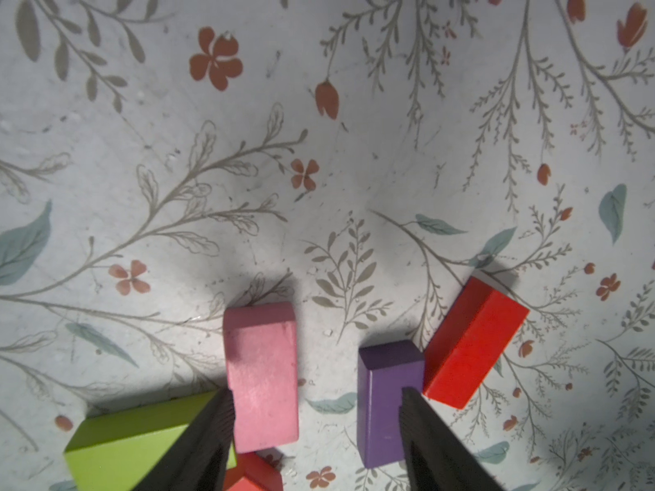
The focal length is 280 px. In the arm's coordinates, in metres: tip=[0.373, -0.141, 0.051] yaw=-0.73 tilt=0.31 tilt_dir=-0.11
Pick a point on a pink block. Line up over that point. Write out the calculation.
Pink block: at (262, 379)
Where the gripper would land: (302, 363)
Error right in the picture ≈ -0.017 m
Error up in the picture ≈ -0.003 m
Picture right, in the arm's axes = (cos(yaw), sin(yaw)) = (cos(-0.73), sin(-0.73)) = (0.745, -0.667)
Picture up, in the arm's axes = (-sin(yaw), cos(yaw)) = (0.667, 0.745)
Move = error right × picture right + error up × picture up = -0.017 × (0.745, -0.667) + (-0.003) × (0.667, 0.745) = (-0.015, 0.009) m
New position = tip + move = (0.373, -0.141) + (-0.015, 0.009) = (0.358, -0.132) m
Distance to move = √((-0.015)² + 0.009²) = 0.017 m
Lined up before the move (within 0.02 m)? 0.017 < 0.02, so yes
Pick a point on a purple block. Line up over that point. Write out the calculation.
Purple block: at (385, 399)
Where the gripper would land: (302, 363)
Error right in the picture ≈ 0.040 m
Error up in the picture ≈ -0.026 m
Picture right, in the arm's axes = (cos(yaw), sin(yaw)) = (cos(-0.73), sin(-0.73)) = (0.745, -0.667)
Picture up, in the arm's axes = (-sin(yaw), cos(yaw)) = (0.667, 0.745)
Move = error right × picture right + error up × picture up = 0.040 × (0.745, -0.667) + (-0.026) × (0.667, 0.745) = (0.012, -0.046) m
New position = tip + move = (0.373, -0.141) + (0.012, -0.046) = (0.385, -0.187) m
Distance to move = √(0.012² + (-0.046)²) = 0.048 m
Lined up before the move (within 0.02 m)? 0.048 ≥ 0.02, so no
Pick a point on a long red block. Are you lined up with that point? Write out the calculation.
Long red block: at (475, 344)
Where the gripper would land: (302, 363)
Error right in the picture ≈ 0.085 m
Error up in the picture ≈ -0.005 m, after correcting for the viewing angle (in raw pixels, the point is above the landing spot)
Picture right, in the arm's axes = (cos(yaw), sin(yaw)) = (cos(-0.73), sin(-0.73)) = (0.745, -0.667)
Picture up, in the arm's axes = (-sin(yaw), cos(yaw)) = (0.667, 0.745)
Move = error right × picture right + error up × picture up = 0.085 × (0.745, -0.667) + (-0.005) × (0.667, 0.745) = (0.060, -0.060) m
New position = tip + move = (0.373, -0.141) + (0.060, -0.060) = (0.433, -0.201) m
Distance to move = √(0.060² + (-0.060)²) = 0.085 m
Lined up (within 0.02 m)? 0.085 ≥ 0.02, so no
